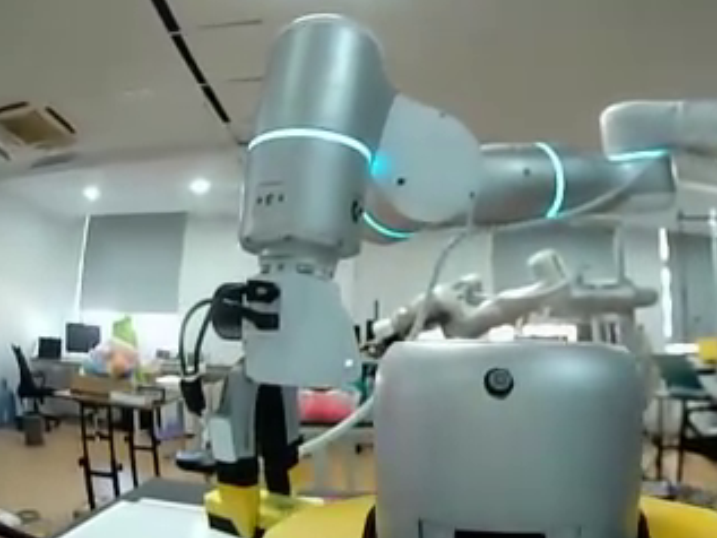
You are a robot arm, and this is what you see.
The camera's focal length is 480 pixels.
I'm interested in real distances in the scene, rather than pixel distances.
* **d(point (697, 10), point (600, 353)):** 2.69 m
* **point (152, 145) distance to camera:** 3.95 m
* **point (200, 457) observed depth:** 2.27 m
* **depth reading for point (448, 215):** 0.41 m
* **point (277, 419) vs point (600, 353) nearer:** point (600, 353)
